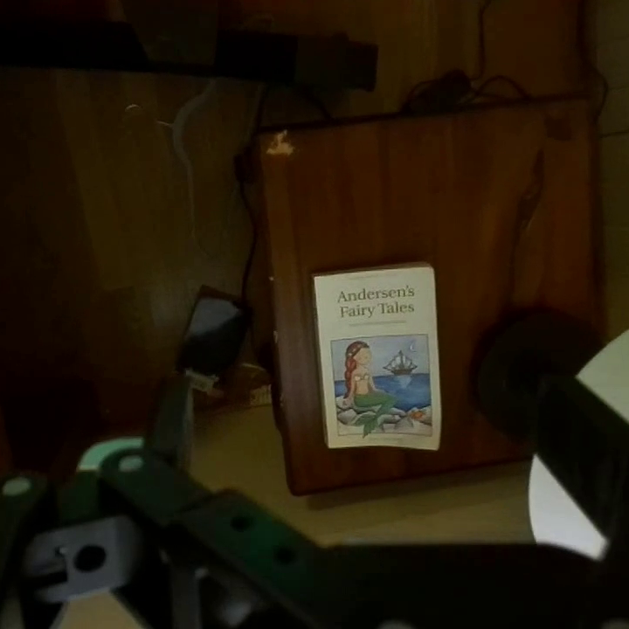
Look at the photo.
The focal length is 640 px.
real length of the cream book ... 0.200 metres
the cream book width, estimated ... 0.126 metres
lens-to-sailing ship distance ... 0.697 metres
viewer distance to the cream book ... 0.686 metres
